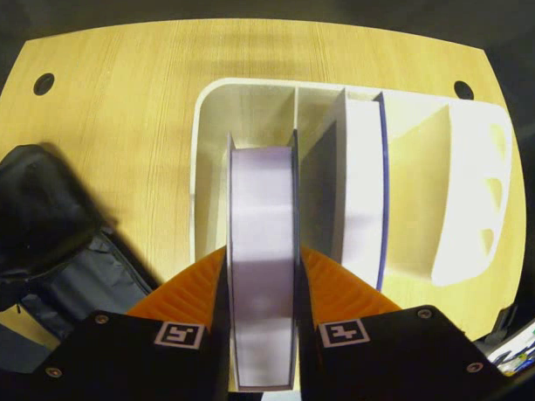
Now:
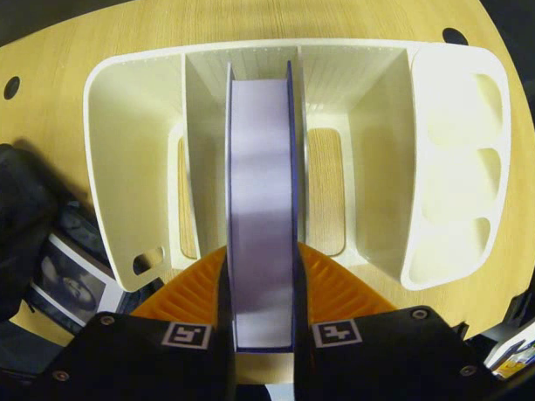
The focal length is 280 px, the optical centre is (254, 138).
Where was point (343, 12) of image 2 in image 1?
[376, 60]
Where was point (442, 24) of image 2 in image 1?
[454, 76]
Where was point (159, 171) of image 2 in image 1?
[213, 187]
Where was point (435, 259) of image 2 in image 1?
[454, 260]
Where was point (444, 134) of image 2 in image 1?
[466, 167]
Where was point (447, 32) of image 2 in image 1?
[457, 84]
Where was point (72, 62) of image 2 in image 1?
[117, 70]
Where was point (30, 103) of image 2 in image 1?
[66, 104]
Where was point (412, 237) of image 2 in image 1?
[442, 241]
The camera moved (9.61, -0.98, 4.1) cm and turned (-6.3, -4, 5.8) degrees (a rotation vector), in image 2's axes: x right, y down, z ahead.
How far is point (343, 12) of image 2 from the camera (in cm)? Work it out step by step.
Same point in image 1: (376, 60)
Lens distortion: too large to triangulate
Depth by eye: about 38.2 cm
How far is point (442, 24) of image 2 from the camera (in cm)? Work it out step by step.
Same point in image 1: (454, 76)
Lens distortion: too large to triangulate
Depth by eye: about 36.8 cm
